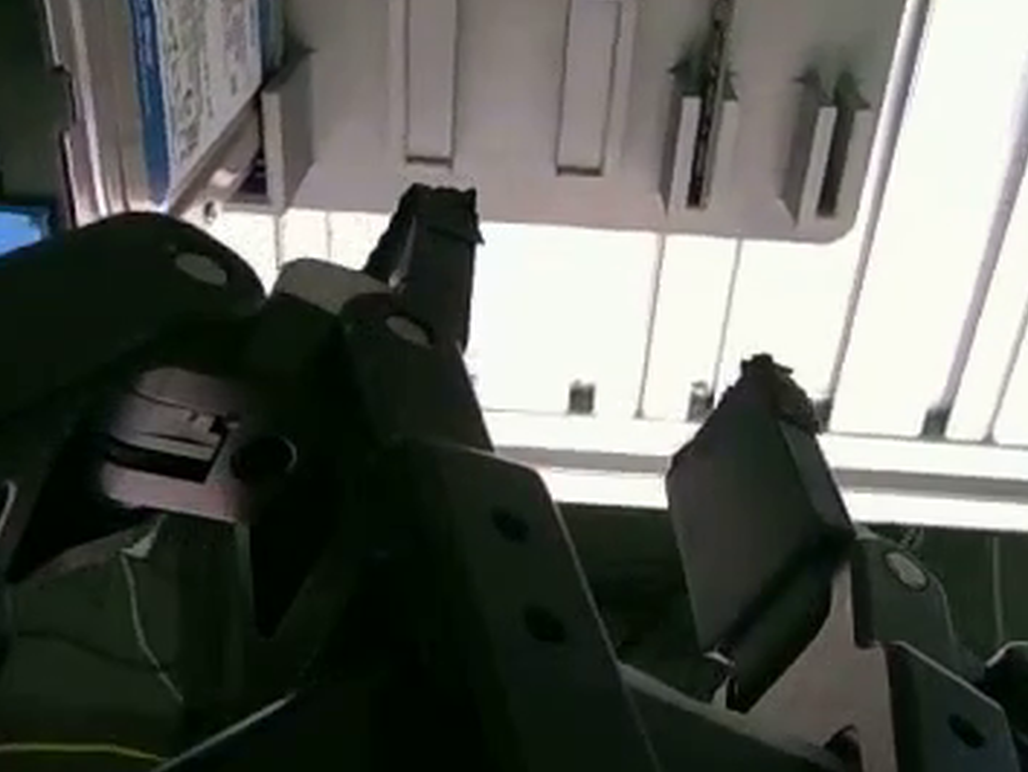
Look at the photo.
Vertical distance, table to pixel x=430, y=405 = 0.24 metres
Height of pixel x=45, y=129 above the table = 0.16 metres
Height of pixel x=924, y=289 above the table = 0.00 metres
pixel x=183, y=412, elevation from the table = 0.24 metres
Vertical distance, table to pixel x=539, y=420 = 0.00 metres
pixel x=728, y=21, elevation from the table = 0.02 metres
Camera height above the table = 0.33 metres
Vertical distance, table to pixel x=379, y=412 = 0.24 metres
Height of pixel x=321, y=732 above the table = 0.28 metres
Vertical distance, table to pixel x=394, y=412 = 0.24 metres
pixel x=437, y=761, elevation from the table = 0.28 metres
